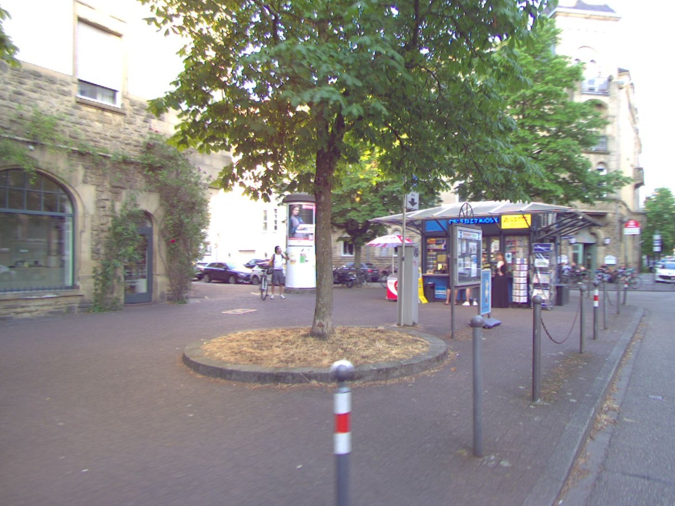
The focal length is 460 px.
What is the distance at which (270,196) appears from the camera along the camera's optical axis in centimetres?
872

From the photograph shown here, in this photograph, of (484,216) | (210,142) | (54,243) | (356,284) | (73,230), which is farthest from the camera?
(356,284)

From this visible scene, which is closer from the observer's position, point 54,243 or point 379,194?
point 54,243

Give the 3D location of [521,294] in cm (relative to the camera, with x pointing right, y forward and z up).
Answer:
(520, 1278, -111)

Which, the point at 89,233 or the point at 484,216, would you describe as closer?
the point at 89,233

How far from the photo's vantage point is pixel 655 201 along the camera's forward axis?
203ft

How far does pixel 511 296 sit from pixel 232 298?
8861mm

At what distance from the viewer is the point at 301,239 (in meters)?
19.5

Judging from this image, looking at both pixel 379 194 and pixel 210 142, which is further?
pixel 379 194

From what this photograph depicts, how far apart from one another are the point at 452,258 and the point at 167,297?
9298 mm

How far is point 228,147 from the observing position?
6819 mm

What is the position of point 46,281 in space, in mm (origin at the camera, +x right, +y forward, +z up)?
(-8491, 13954, -804)

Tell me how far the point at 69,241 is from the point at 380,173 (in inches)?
334

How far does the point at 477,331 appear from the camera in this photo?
8683 millimetres

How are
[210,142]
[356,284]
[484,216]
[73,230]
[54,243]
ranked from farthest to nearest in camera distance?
[356,284], [54,243], [484,216], [73,230], [210,142]

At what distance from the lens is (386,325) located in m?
9.74

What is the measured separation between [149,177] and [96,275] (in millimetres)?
3034

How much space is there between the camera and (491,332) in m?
8.66

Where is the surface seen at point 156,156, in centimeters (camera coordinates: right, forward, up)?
(-531, 1390, 274)

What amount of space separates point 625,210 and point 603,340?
2784 centimetres

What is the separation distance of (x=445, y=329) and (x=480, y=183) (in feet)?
9.21

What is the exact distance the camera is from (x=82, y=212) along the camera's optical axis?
40.4 feet

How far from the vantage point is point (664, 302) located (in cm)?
1560
